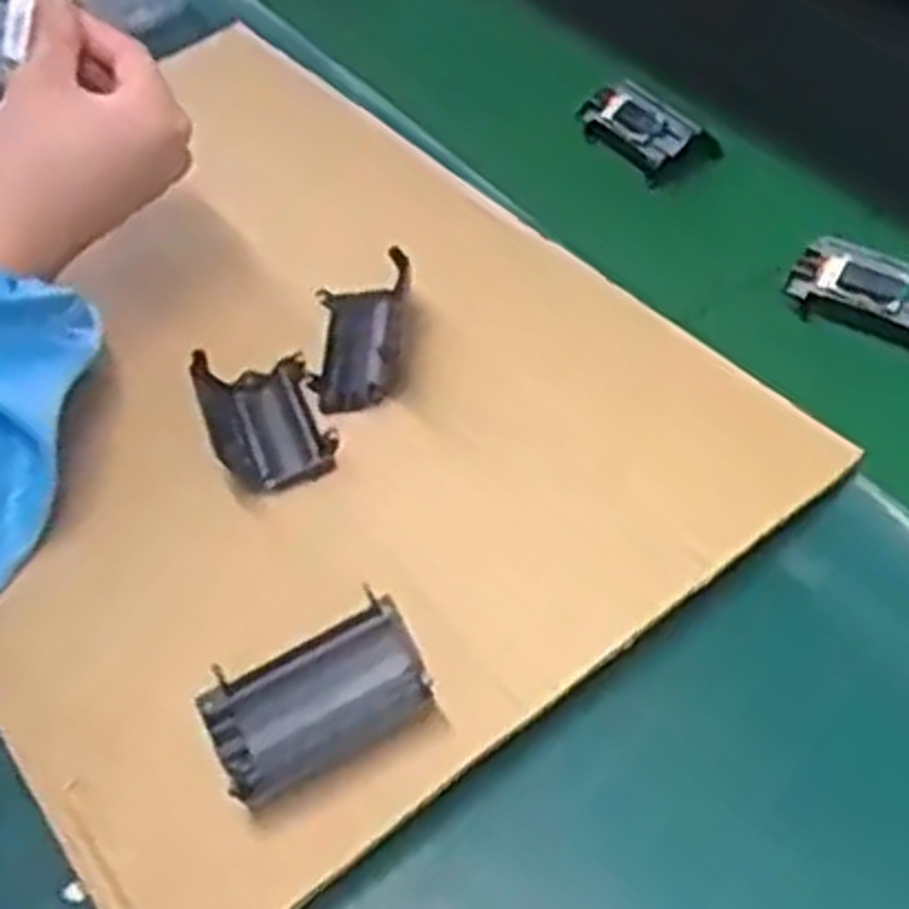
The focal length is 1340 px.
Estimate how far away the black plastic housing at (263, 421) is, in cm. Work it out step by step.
Endpoints: (207, 436), (335, 437)
True size ≈ 5.2 cm
Size in pixels = √((335 - 207)² + (437 - 436)²) = 128 px
Distance from the camera = focal length × true size / size in pixels = 1340 × 5.2 / 128 = 54.4 cm
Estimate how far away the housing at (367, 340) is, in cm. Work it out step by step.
Endpoints: (391, 245), (376, 404)
True size ≈ 6.9 cm
Size in pixels = √((391 - 376)² + (404 - 245)²) = 160 px
Distance from the camera = focal length × true size / size in pixels = 1340 × 6.9 / 160 = 57.8 cm
